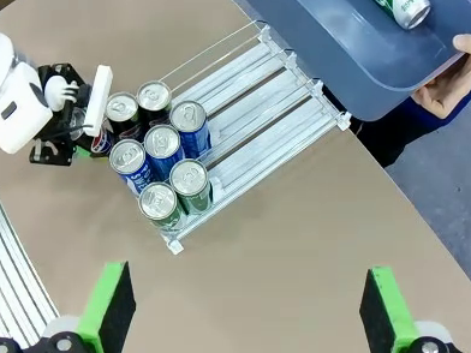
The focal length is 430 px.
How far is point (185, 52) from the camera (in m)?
0.81
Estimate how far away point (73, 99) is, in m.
0.45
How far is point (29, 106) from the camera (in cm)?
40.4
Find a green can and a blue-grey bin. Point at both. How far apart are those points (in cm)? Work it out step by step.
Green can: pixel (189, 179), depth ≈ 57.9 cm
Blue-grey bin: pixel (389, 53), depth ≈ 56.6 cm
Gap in the image plane ≈ 32.7 cm
Depth gap = 57.9 − 56.6 = 1.3 cm
Straight-line distance = √(gap in the image plane² + depth gap²) = √(32.7² + 1.3²) = 32.7 cm
